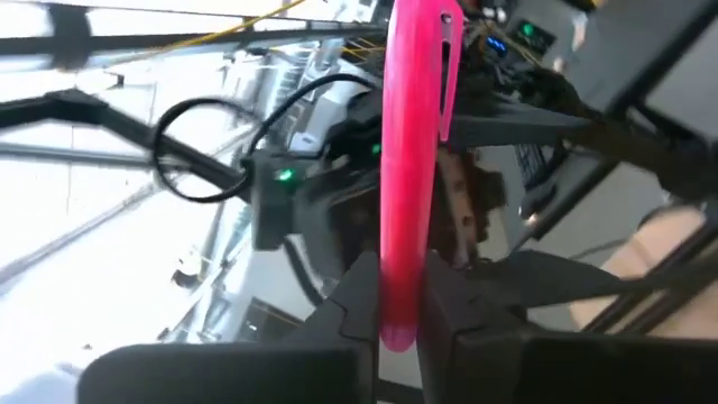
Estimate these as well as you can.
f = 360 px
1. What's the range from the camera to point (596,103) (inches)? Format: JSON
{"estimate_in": 31.6}
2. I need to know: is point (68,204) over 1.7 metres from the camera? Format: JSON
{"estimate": true}
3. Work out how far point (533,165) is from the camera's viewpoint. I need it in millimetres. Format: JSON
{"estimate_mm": 1062}
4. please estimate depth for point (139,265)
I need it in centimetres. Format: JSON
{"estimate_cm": 341.5}
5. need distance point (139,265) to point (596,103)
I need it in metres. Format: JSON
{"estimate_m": 3.761}
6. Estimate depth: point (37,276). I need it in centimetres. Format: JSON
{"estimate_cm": 261.2}
